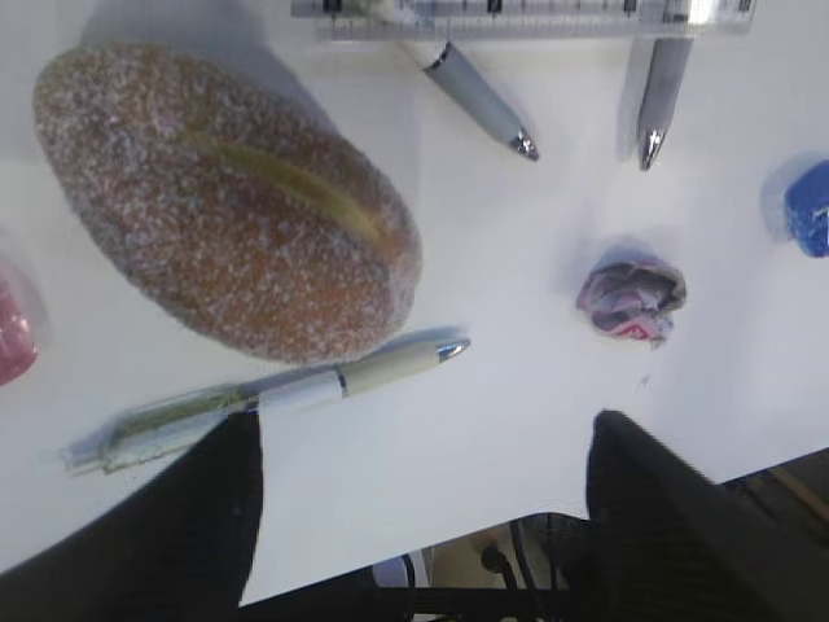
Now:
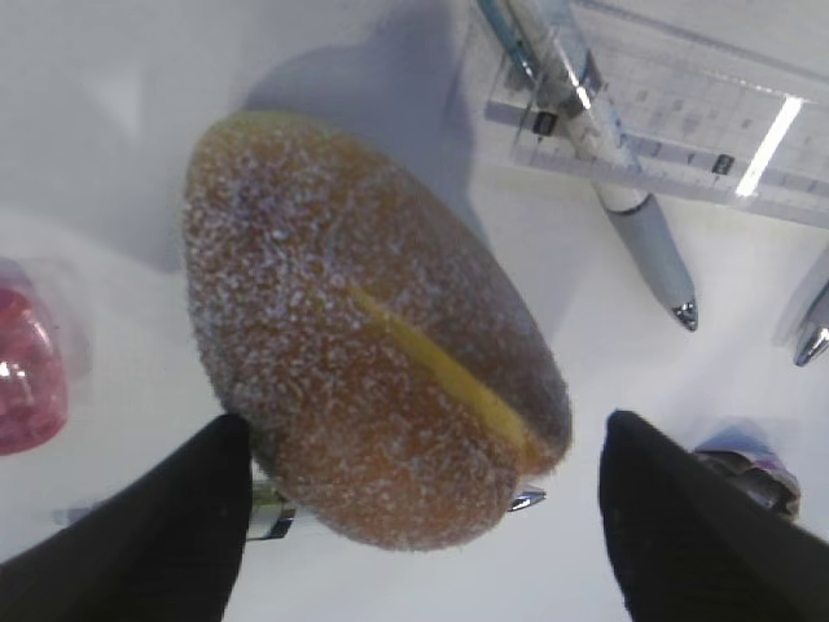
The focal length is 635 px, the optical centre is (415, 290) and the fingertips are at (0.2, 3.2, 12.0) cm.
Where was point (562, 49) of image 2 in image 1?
out of view
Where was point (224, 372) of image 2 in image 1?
[113, 233]
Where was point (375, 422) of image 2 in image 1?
[239, 224]
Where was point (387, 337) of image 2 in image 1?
[224, 160]
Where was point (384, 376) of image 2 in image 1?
[230, 186]
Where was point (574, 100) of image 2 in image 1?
out of view
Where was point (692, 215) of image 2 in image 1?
[497, 58]
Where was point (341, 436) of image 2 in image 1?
[218, 244]
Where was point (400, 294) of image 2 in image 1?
[216, 118]
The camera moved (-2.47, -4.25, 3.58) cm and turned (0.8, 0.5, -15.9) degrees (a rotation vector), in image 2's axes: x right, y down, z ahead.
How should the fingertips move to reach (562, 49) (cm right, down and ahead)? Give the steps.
Same point in image 1: out of view, so can't triangulate
Estimated depth ≈ 13.3 cm
Right of the camera = (x − centre x) × depth / focal length = (562 − 415) × 13.3 / 635 = 3.1 cm
Down from the camera = (y − centre y) × depth / focal length = (49 − 290) × 13.3 / 635 = -5.0 cm
Offset = (right, down, depth) − fingertips = (3.1, -5.0, 13.3) − (0.2, 3.2, 12.0) = (2.9, -8.2, 1.3) cm
Between the fingers? no
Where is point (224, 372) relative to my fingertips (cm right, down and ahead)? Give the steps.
Same point in image 1: (113, 233)
Lens distortion: small
Without the rotation = (113, 233) rotated by (-0.8, -0.5, 15.9) degrees = (133, 160)
Parallax in y = 160 − 372 = -212 px
Pixels from centre = 160 − 290 = -130 px
Depth = (focal length × move down − pixels from centre × move ahead) / parallax = (635 × (-4.25) − (-130) × 3.58) / (-212) = (-2698.75 − (-465.4)) / (-212) = -2233.35 / (-212) = 10.5 cm
Right of the camera = (x − centre x) × depth / focal length = (224 − 415) × 10.5 / 635 = -3.2 cm
Down from the camera = (y − centre y) × depth / focal length = (372 − 290) × 10.5 / 635 = 1.4 cm
Offset = (right, down, depth) − fingertips = (-3.2, 1.4, 10.5) − (0.2, 3.2, 12.0) = (-3.4, -1.8, -1.5) cm
Between the fingers? no
